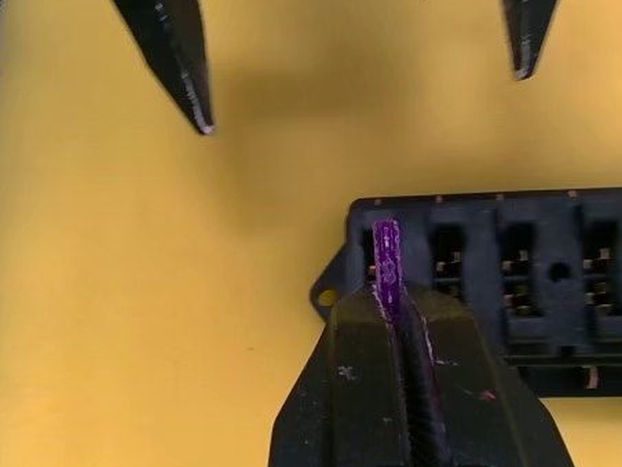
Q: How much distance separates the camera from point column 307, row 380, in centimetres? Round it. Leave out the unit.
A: 7
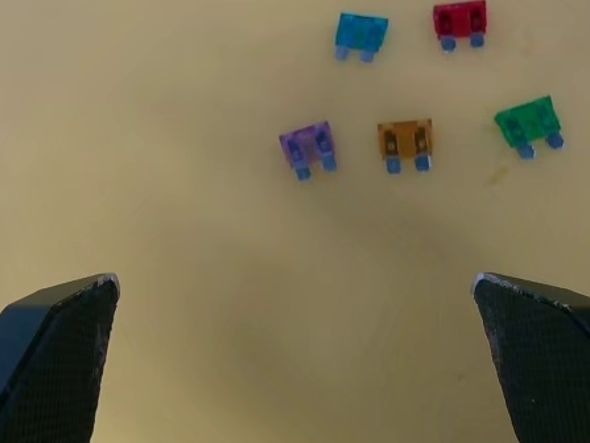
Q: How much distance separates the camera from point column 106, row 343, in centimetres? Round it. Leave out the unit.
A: 9
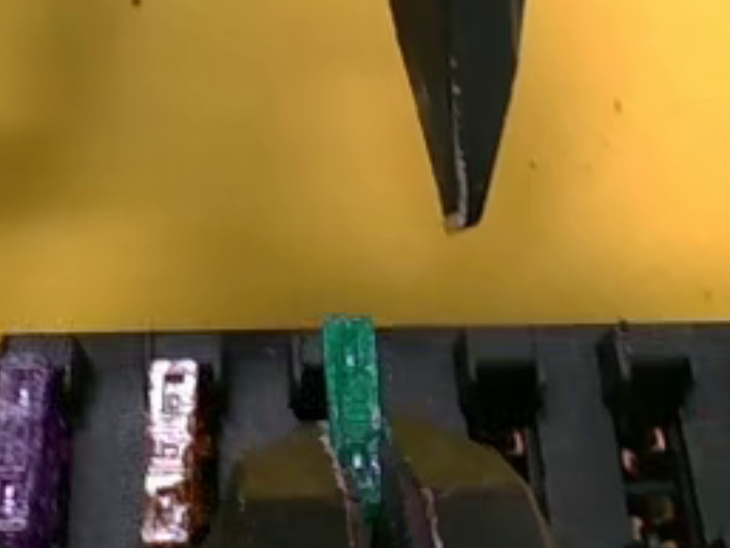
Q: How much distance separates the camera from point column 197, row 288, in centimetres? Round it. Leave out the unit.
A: 15
